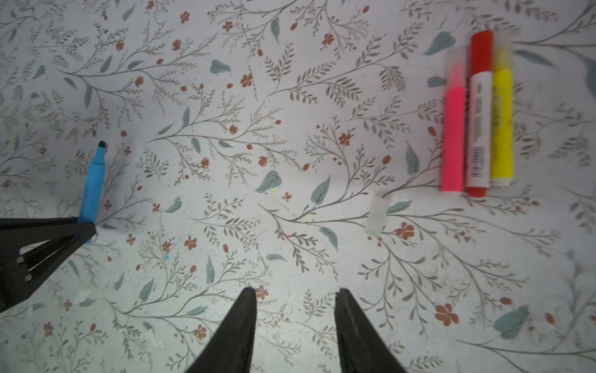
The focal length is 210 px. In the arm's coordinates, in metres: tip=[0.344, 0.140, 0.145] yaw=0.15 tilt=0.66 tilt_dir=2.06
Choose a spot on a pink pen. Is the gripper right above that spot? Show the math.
Pink pen: at (453, 135)
Going straight down, the gripper lands at: (324, 251)
Error right in the picture ≈ 0.124 m
Error up in the picture ≈ 0.103 m
Picture right, in the arm's axes = (cos(yaw), sin(yaw)) = (cos(0.15), sin(0.15)) = (0.989, 0.149)
Picture up, in the arm's axes = (-sin(yaw), cos(yaw)) = (-0.149, 0.989)
Move = error right × picture right + error up × picture up = 0.124 × (0.989, 0.149) + 0.103 × (-0.149, 0.989) = (0.107, 0.120) m
New position = tip + move = (0.344, 0.140) + (0.107, 0.120) = (0.451, 0.260) m
Distance to move = √(0.107² + 0.120²) = 0.161 m
Lined up (within 0.02 m)? 0.161 ≥ 0.02, so no
